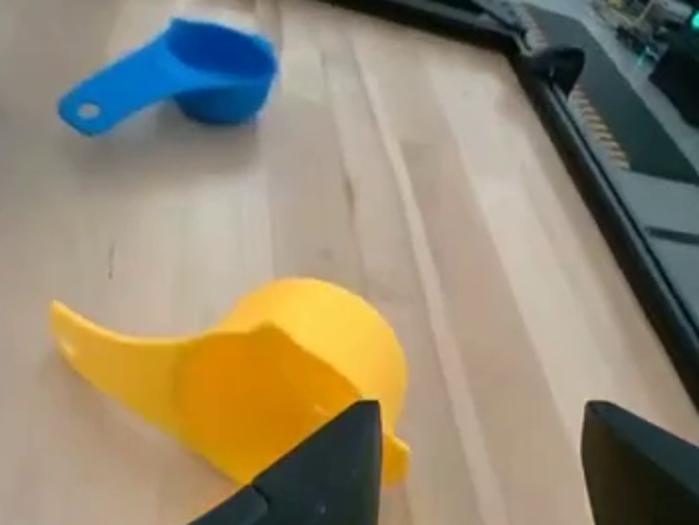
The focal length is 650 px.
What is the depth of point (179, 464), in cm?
24.8
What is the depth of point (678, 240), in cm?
247.9
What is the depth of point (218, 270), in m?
0.318
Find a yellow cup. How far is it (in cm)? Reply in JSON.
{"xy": [242, 385], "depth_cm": 22.0}
